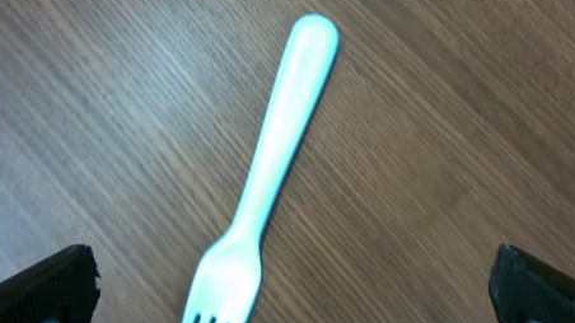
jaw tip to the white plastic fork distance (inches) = 3.3
